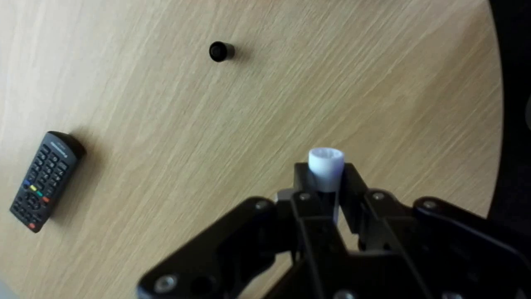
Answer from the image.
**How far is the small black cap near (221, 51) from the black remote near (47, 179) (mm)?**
~286 mm

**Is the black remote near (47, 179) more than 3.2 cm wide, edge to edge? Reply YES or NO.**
YES

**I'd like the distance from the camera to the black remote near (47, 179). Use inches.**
~15.0 in

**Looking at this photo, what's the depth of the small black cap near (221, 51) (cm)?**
~27.2 cm

